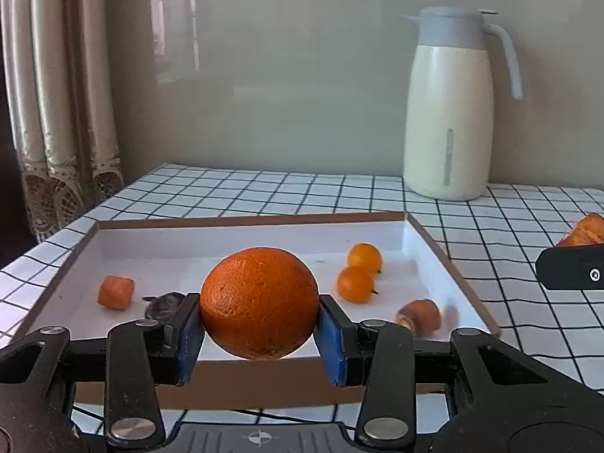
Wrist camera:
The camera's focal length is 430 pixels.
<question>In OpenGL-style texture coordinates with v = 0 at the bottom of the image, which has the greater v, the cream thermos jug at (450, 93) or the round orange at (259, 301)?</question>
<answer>the cream thermos jug</answer>
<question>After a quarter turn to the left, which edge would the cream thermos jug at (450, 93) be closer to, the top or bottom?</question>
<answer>top</answer>
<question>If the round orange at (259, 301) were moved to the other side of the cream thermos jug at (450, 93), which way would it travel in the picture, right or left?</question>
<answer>right</answer>
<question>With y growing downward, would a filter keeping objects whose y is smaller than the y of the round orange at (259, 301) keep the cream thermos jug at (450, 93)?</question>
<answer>yes</answer>
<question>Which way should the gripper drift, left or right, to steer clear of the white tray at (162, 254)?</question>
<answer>right</answer>
